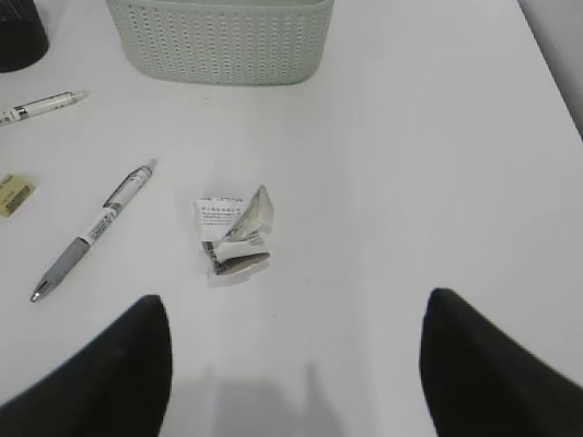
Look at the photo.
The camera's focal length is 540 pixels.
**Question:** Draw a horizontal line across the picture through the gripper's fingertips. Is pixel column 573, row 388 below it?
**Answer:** Yes.

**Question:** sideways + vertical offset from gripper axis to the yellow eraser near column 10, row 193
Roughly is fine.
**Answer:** Shift 22cm left and 8cm down.

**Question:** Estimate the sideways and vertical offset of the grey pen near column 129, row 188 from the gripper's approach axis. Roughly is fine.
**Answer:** It's 13cm left and 8cm down in the gripper's frame.

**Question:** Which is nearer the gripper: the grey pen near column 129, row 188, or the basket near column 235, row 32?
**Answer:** My pick is the grey pen.

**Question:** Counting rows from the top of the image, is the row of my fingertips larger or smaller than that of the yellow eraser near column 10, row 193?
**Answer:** The row number is larger for the fingertips.

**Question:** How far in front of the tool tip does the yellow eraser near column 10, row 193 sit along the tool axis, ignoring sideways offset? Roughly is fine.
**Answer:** 30cm along the approach axis.

